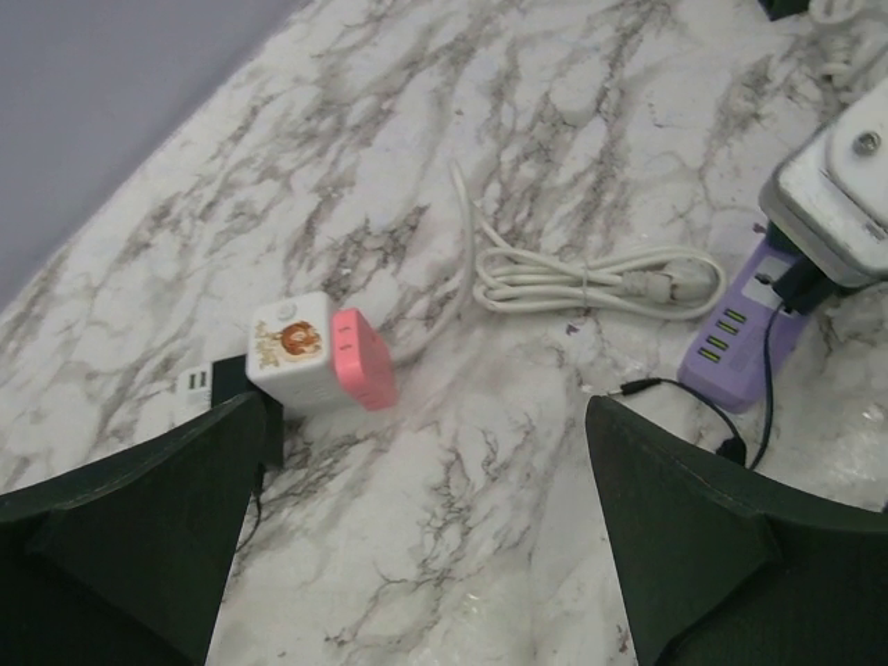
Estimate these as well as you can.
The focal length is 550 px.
the purple power strip L/R:
right
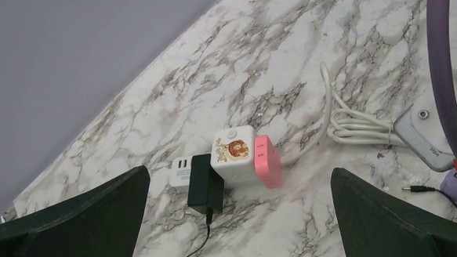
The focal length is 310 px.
the black adapter plug L/R:
left
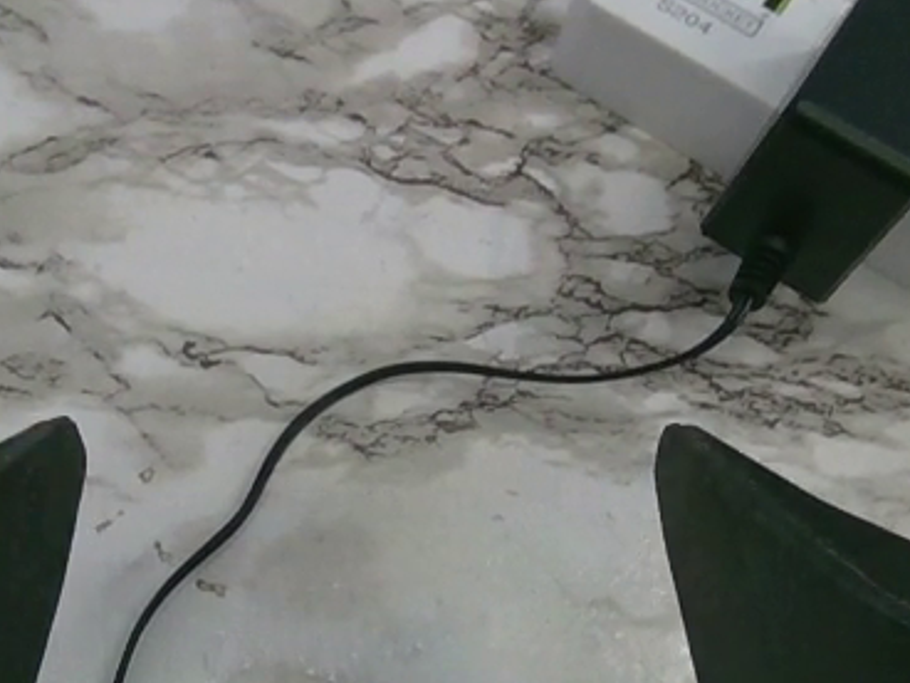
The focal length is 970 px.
the black plug adapter L/R:
right
